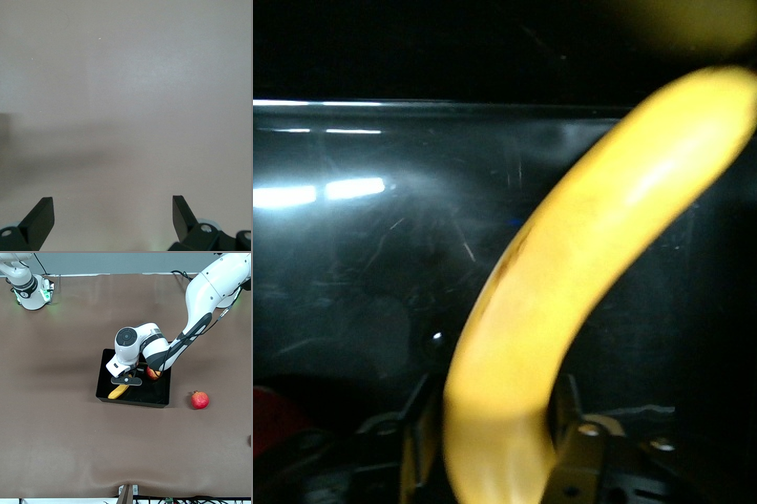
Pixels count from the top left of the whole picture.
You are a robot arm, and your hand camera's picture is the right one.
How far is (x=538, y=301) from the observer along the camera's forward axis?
131 millimetres

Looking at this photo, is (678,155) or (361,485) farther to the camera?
(678,155)

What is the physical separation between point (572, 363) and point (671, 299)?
54mm

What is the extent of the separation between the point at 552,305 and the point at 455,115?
0.100 meters

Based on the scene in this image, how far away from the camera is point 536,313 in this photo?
0.131m

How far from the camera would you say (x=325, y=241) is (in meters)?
0.191

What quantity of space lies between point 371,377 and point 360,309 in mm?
33

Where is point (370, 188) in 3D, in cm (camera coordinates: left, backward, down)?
(6.0, -18.7, -2.9)

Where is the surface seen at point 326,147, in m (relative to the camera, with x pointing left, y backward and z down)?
(0.080, -0.186, -0.047)

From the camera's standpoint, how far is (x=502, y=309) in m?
0.133

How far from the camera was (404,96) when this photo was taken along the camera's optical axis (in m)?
0.178

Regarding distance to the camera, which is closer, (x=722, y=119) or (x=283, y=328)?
(x=722, y=119)

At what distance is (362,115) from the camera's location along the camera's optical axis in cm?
18.4

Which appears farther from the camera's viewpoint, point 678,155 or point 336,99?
point 336,99

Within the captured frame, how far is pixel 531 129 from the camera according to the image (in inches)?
7.09

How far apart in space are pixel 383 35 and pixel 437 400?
0.399 feet

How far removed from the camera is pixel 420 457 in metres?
0.125
